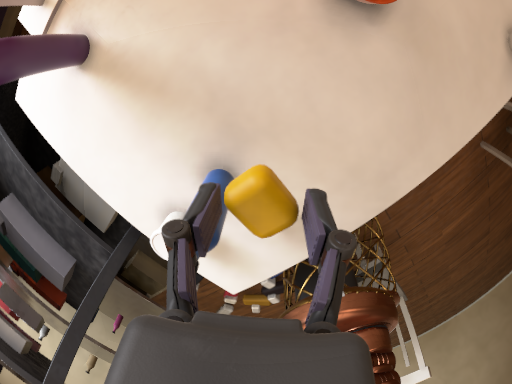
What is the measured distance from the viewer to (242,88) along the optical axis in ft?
1.08

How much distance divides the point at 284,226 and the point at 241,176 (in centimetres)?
4.0

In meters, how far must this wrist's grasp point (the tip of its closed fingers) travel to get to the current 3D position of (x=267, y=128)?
0.26

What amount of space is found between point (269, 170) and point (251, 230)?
0.130 ft

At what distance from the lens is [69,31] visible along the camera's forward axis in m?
0.25

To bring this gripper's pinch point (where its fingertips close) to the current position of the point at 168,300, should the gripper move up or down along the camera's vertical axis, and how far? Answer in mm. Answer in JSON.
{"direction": "down", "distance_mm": 31}

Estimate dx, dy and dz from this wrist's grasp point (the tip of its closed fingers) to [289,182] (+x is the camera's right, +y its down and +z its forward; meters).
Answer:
(0.061, -0.031, 0.279)

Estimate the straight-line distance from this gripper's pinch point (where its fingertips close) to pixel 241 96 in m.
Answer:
0.26

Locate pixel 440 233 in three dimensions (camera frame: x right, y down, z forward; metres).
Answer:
(1.622, 0.365, 1.419)

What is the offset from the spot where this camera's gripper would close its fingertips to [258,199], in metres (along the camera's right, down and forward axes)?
(-0.002, -0.008, -0.013)

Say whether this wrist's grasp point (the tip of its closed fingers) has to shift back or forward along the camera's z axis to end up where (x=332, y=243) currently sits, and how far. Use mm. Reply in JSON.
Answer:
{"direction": "back", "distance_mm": 41}

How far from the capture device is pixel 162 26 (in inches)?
10.71

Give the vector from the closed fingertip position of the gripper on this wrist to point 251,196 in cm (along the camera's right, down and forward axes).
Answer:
(-0.6, -1.0, -1.3)

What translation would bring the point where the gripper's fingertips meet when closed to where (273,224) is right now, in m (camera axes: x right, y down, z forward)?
(0.007, 0.007, -0.004)

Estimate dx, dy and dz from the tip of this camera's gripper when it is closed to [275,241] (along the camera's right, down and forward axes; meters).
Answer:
(0.042, 0.102, 0.362)

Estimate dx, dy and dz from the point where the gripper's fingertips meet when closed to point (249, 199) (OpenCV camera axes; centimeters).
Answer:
(-0.7, -0.8, -1.2)

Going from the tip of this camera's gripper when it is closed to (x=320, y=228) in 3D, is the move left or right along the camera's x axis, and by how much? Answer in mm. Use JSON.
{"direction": "right", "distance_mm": 29}

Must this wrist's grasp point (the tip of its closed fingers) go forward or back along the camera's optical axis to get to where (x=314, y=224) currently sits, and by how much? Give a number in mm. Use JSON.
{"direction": "back", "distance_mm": 25}

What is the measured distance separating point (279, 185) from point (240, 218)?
1.22 inches

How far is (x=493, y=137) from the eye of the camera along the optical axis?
923 mm
